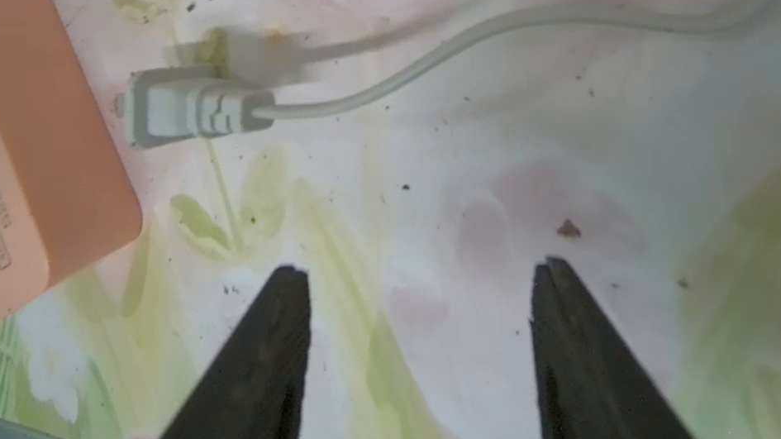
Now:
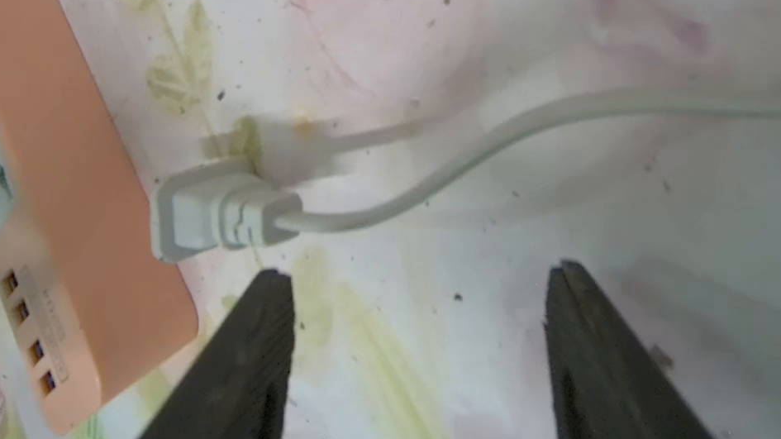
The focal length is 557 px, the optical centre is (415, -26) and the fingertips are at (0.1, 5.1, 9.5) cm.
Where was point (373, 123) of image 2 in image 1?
[343, 36]
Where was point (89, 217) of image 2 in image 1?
[41, 115]
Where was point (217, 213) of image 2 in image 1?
[194, 104]
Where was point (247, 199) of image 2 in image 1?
[225, 92]
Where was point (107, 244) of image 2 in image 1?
[60, 140]
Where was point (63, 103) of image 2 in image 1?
[17, 4]
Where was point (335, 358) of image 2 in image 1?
[283, 247]
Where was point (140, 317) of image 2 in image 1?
[86, 213]
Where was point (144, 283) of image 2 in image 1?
[91, 181]
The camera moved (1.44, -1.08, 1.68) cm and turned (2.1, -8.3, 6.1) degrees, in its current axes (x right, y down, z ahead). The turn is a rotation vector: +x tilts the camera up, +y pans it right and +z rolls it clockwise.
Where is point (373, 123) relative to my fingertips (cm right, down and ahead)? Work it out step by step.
Same point in image 1: (343, 36)
Lens distortion: small, but non-square pixels can throw off triangulation
Depth by eye ≈ 12.9 cm
Right of the camera ≈ -1.0 cm
Down from the camera ≈ 3.2 cm
Offset = (right, down, depth) − fingertips = (-1.0, 3.2, 12.9) − (0.1, 5.1, 9.5) = (-1.1, -1.9, 3.4) cm
Is that point where the fingertips would close? no
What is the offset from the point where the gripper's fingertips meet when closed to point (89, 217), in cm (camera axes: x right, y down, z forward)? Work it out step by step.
Same point in image 1: (41, 115)
Lens distortion: small
Corrected for the turn = (41, 115) rotated by (-2.1, 8.3, -6.1) degrees = (161, 157)
Shift in x = 161 − 89 = 72 px
Pixels from centre = 161 − 415 = -254 px
Depth = (focal length × move right − pixels from centre × move ahead) / shift = (557 × 1.44 − (-254) × 1.68) / 72 = (802.08 − (-426.72)) / 72 = 1228.8 / 72 = 17.1 cm
Right of the camera ≈ -10.0 cm
Down from the camera ≈ 7.0 cm
Offset = (right, down, depth) − fingertips = (-10.0, 7.0, 17.1) − (0.1, 5.1, 9.5) = (-10.1, 1.9, 7.6) cm
Is that point where the fingertips would close? no
